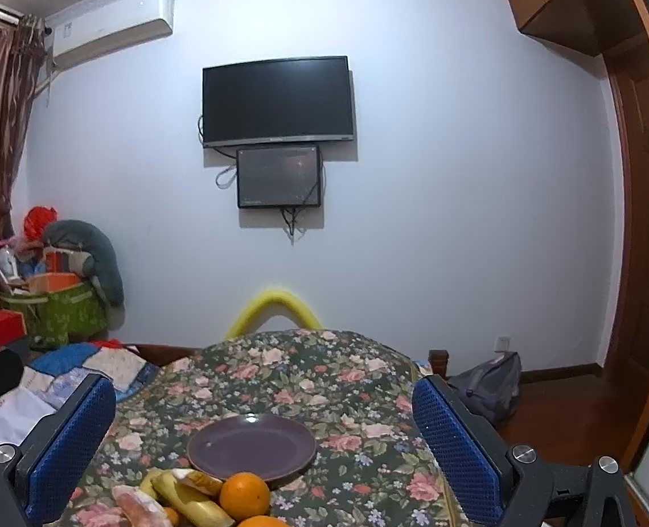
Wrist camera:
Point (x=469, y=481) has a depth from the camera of 7 cm.
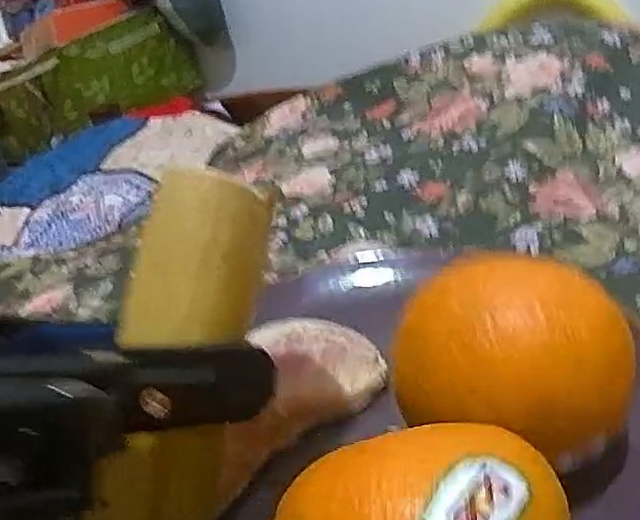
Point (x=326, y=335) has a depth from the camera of 22 cm.
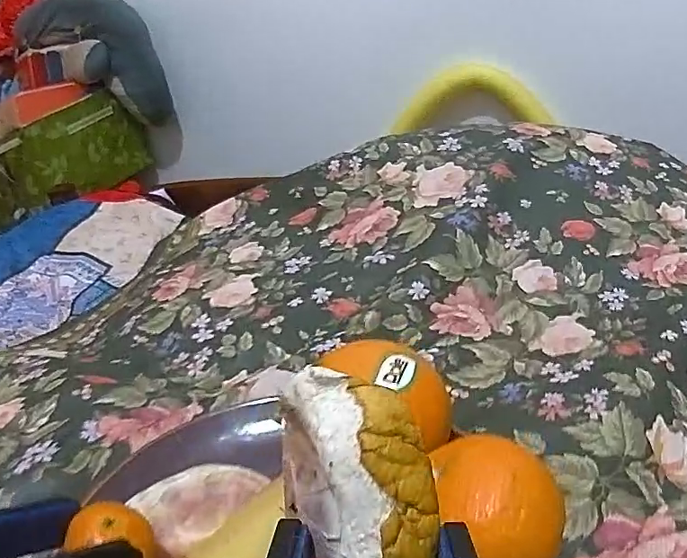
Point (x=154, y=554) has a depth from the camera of 16 cm.
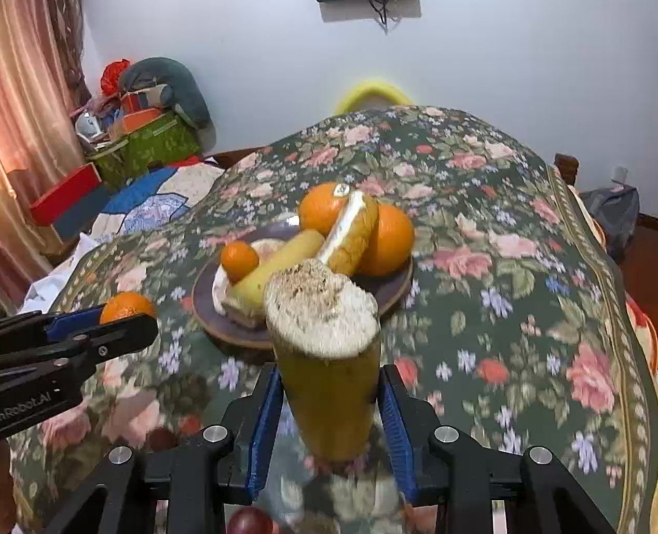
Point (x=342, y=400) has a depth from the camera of 9 cm.
